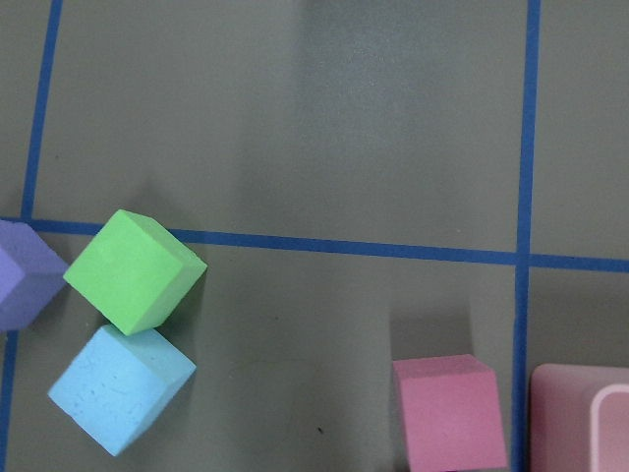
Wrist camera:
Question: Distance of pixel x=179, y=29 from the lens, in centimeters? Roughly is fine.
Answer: 34cm

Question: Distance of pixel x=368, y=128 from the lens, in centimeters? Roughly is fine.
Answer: 33cm

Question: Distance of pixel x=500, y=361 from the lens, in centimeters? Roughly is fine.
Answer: 32cm

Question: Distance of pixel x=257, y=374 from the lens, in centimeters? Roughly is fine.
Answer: 33cm

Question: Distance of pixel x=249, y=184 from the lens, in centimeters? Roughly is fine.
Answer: 33cm

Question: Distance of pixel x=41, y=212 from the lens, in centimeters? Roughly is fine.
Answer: 34cm

